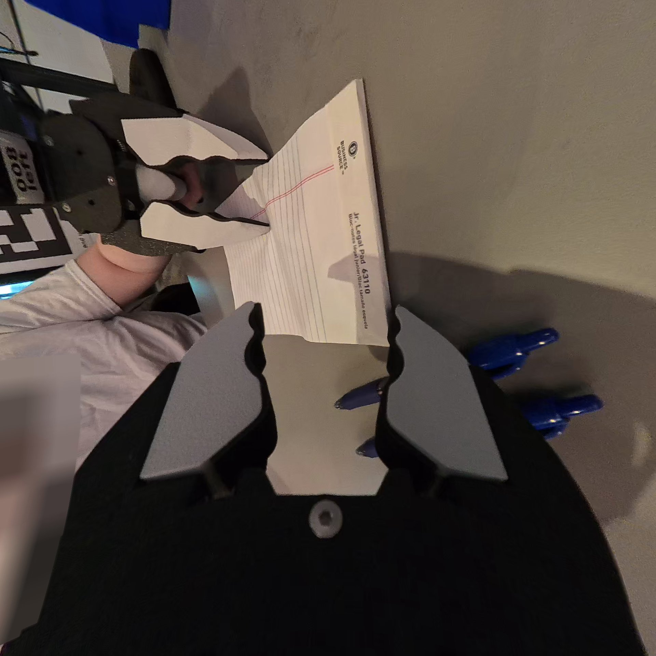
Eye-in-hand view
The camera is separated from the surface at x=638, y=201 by 7.5 cm.
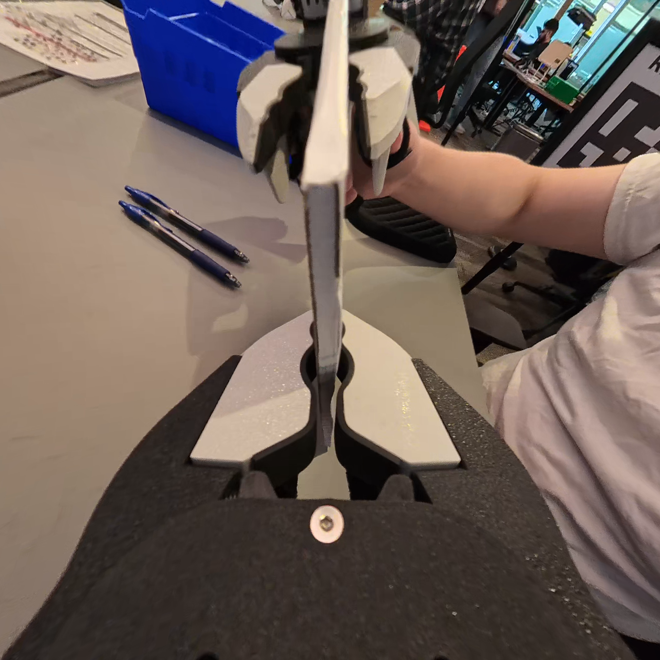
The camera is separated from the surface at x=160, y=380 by 19.8 cm.
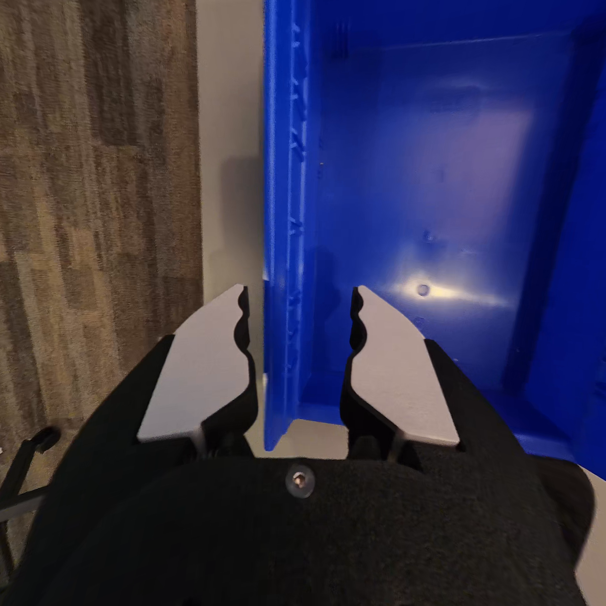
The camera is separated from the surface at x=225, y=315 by 10.1 cm.
